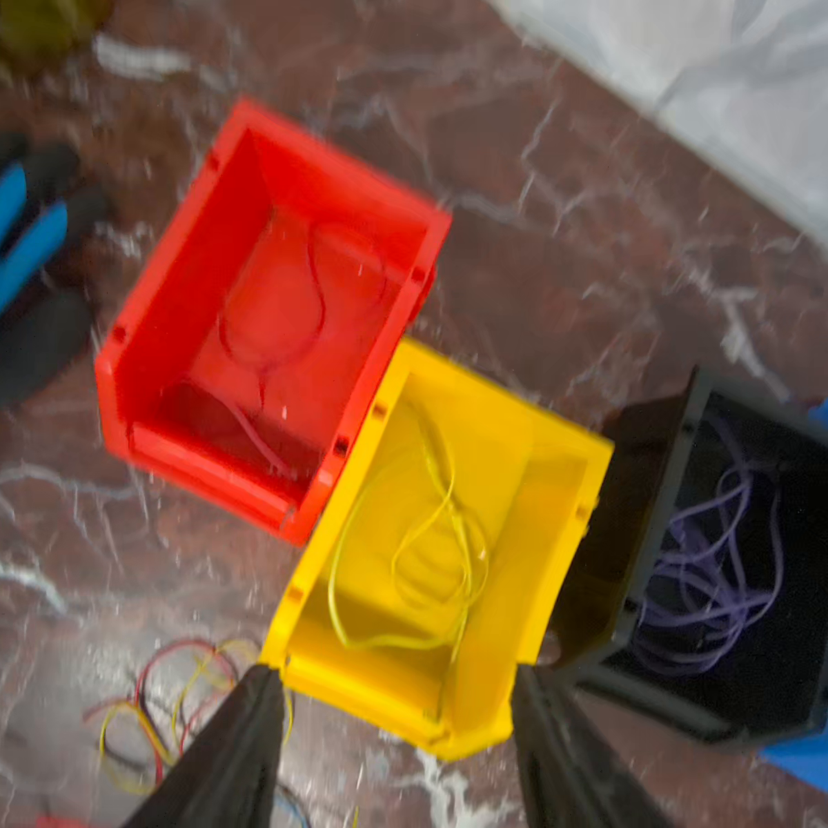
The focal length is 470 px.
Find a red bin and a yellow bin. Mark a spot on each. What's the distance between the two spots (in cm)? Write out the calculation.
Red bin: at (279, 294), depth: about 30.0 cm
Yellow bin: at (472, 475), depth: about 30.4 cm
Difference across the image: about 16.6 cm
Depth difference = 30.4 - 30.0 = 0.4 cm
Total distance = sqrt(difference across the image^2 + depth difference^2) = sqrt(16.6^2 + 0.4^2) = 16.6 cm
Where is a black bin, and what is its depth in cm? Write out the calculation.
Location: (762, 700)
Opposite edges: (673, 727), (765, 396)
Span in the image = sqrt((765 - 673)^2 + (727 - 396)^2) = 344 px
Actual span: about 18.3 cm
Depth = focal length * actual span / span in the image = 470 * 18.3 / 344 = 25.0 cm
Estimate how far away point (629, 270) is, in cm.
33.1
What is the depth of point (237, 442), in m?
0.29
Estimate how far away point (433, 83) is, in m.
0.33
